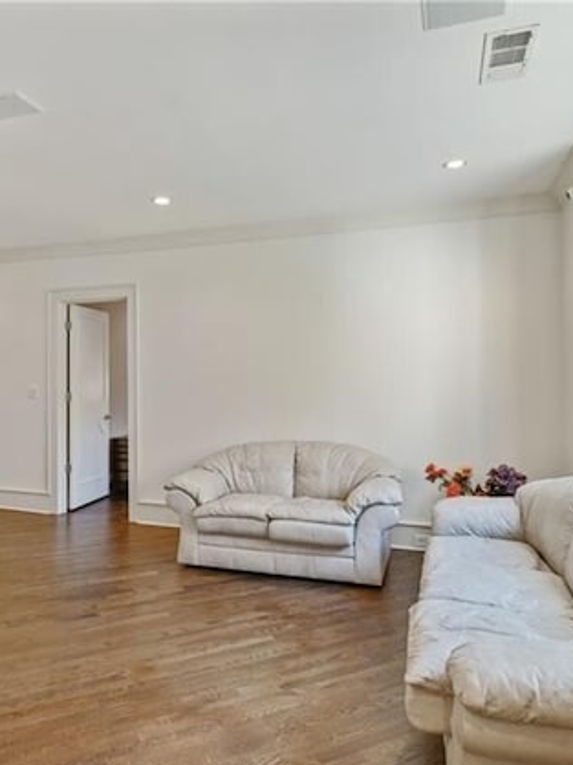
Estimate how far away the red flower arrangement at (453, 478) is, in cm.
404.3
